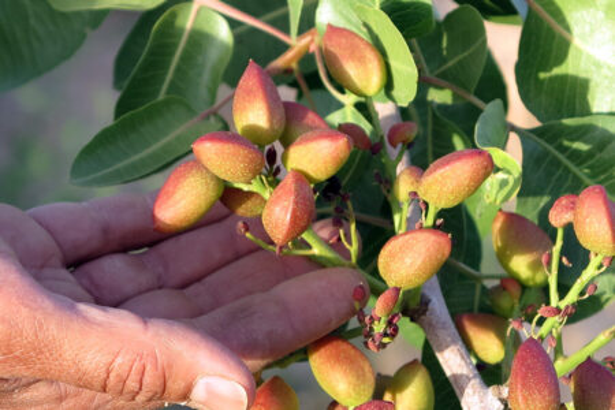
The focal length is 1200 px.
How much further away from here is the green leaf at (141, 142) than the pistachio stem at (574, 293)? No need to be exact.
Roughly 2 inches.
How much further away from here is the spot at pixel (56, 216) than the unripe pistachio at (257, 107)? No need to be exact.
Roughly 2 inches.
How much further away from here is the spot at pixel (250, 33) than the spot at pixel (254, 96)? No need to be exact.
Roughly 3 inches.
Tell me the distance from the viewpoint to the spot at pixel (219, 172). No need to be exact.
Roughly 12 inches.
